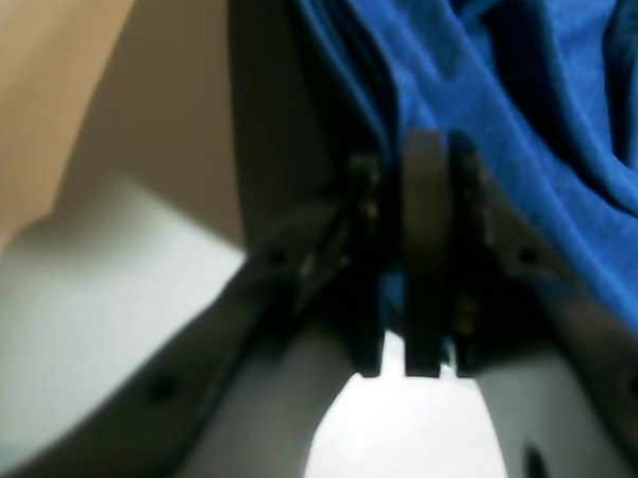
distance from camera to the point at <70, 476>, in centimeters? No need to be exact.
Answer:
6 cm.
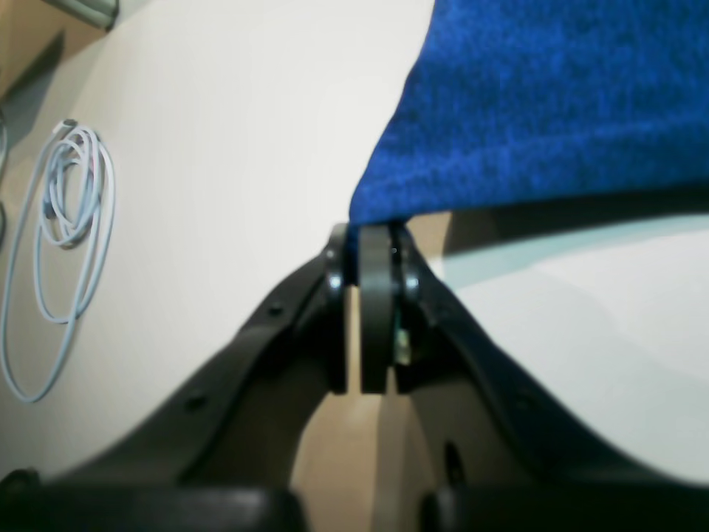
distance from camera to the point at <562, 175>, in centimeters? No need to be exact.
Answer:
11 cm.
